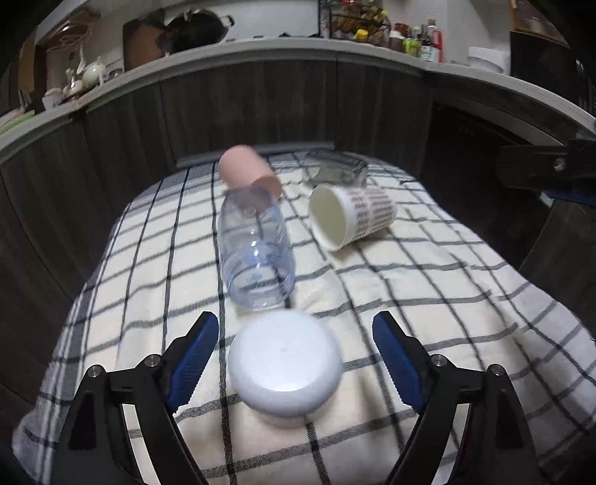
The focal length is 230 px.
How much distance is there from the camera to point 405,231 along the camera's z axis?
28.5cm

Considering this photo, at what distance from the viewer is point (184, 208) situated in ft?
1.121

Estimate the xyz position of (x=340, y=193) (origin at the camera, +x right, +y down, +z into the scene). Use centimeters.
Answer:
(4.5, -5.9, 22.1)

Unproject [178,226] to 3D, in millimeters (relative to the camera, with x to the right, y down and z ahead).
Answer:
(-171, -38, 303)

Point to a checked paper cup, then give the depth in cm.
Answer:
[350,216], 21.8 cm

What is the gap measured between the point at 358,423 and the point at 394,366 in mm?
81

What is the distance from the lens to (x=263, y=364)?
101 mm

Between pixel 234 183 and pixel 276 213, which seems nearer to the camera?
pixel 276 213

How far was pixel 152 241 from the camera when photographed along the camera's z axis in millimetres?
278

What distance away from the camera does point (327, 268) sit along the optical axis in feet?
0.767

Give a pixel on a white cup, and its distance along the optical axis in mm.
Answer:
(285,363), 101 mm

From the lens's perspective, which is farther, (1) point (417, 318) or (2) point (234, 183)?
(2) point (234, 183)

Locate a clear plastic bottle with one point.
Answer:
(254,253)

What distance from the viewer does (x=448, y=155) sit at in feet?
2.149

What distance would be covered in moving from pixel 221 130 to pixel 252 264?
27.33 inches

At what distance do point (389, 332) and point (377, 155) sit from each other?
0.894 m

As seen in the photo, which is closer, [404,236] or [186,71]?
[404,236]

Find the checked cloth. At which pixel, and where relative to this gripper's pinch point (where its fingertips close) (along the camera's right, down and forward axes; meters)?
(428, 305), offset (0.133, 0.018, 0.065)

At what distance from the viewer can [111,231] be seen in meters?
0.305

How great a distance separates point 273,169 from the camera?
1.437 ft

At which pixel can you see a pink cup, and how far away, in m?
(247, 171), 0.302 m

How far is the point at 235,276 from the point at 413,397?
0.145 meters

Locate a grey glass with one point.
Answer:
[333,171]
